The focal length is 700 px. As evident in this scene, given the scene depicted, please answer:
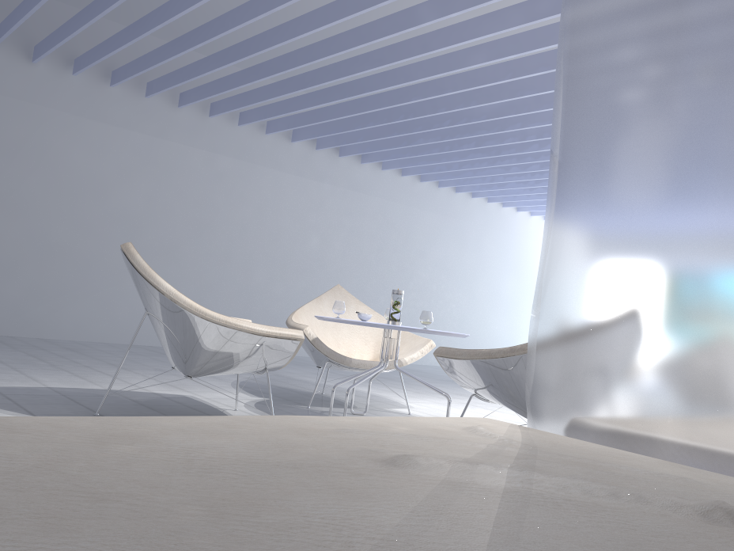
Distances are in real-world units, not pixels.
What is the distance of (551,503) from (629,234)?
0.81 meters

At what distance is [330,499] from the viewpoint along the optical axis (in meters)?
0.60

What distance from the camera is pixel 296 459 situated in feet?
2.35

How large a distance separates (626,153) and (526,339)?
10.0 metres

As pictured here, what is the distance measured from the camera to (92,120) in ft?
22.0

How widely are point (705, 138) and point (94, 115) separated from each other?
6.49 meters

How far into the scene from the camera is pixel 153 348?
686cm

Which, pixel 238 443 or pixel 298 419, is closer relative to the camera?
pixel 238 443

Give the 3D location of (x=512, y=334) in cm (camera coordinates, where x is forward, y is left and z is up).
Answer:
(1086, -227, -92)

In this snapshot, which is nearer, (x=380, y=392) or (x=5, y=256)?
(x=380, y=392)

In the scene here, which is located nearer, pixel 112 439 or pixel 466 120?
pixel 112 439

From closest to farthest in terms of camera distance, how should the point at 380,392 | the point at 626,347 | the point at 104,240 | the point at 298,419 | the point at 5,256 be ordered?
1. the point at 298,419
2. the point at 626,347
3. the point at 380,392
4. the point at 5,256
5. the point at 104,240

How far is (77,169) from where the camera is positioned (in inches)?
262

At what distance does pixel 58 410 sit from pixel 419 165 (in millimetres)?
6125

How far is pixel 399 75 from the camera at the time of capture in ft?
18.7

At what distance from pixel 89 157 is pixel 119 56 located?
104 cm

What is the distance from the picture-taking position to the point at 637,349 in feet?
4.15

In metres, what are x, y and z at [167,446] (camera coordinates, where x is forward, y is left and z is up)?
(0.74, 0.21, -0.18)

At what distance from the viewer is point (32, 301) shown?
253 inches

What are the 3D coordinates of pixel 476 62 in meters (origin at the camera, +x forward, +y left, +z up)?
(5.05, -0.79, 1.54)

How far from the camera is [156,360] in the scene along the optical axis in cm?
572

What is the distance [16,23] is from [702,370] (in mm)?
5748

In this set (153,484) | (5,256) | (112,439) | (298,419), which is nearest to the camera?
(153,484)
